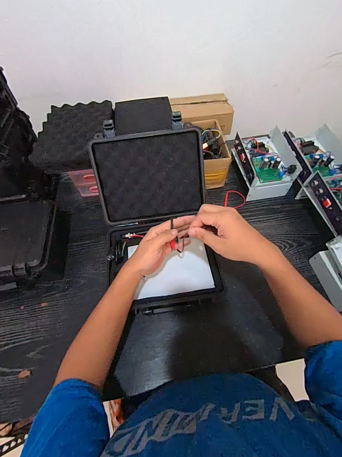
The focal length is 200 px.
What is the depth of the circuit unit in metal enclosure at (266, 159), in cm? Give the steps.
Edges: (238, 133), (259, 200)
Real span ≈ 24.0 cm
Apparent span = √((259 - 238)² + (200 - 133)²) = 70 px
Distance from the camera = focal length × real span / apparent span = 200 × 24.0 / 70 = 68.6 cm
